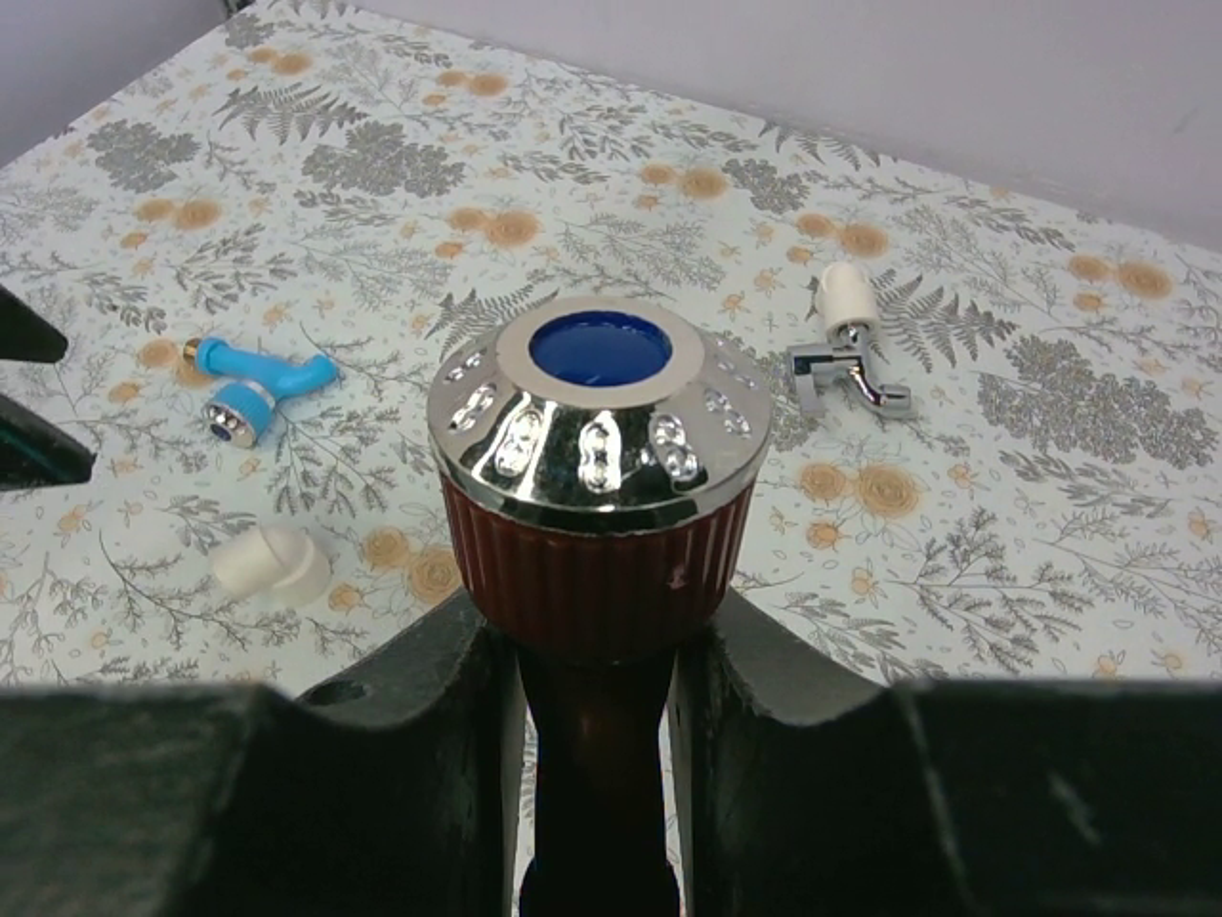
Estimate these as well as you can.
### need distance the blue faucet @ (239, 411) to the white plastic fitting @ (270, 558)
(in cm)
13 centimetres

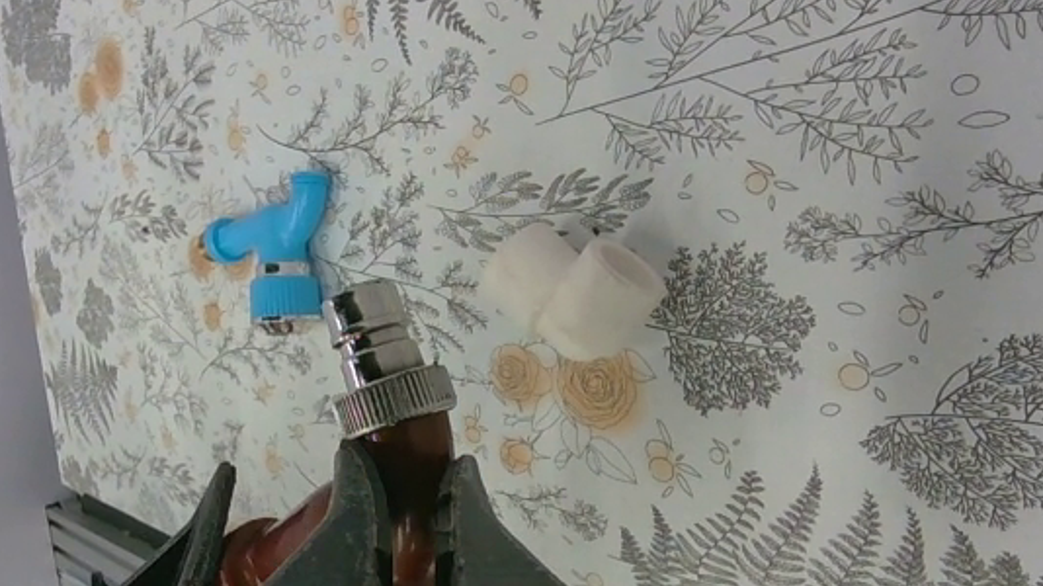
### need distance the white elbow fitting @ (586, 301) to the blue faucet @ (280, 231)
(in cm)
19 centimetres

